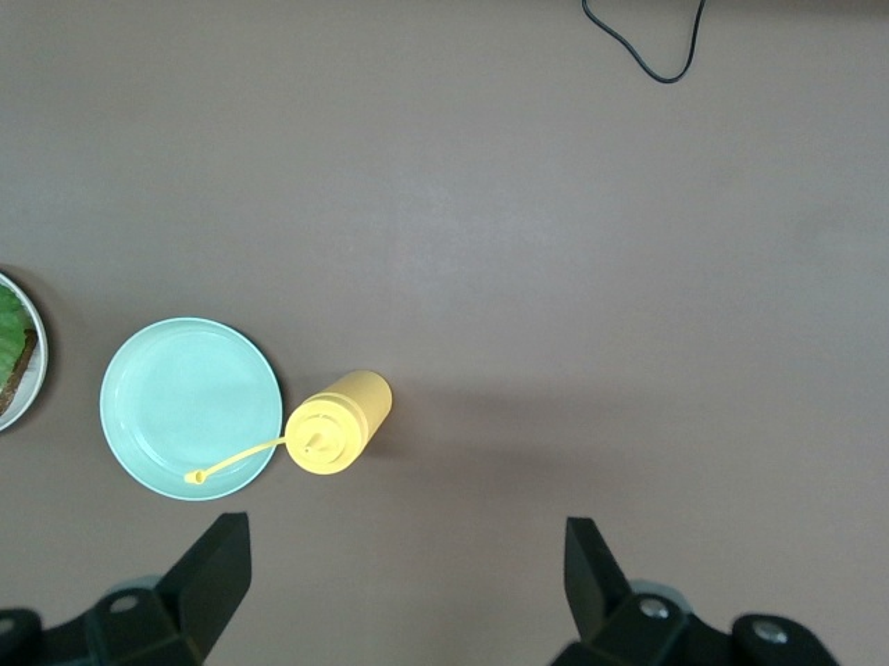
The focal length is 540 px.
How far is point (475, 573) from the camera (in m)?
0.60
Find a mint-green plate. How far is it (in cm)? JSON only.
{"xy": [189, 398], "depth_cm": 58.8}
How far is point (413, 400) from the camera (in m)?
0.59
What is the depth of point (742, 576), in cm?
59.0
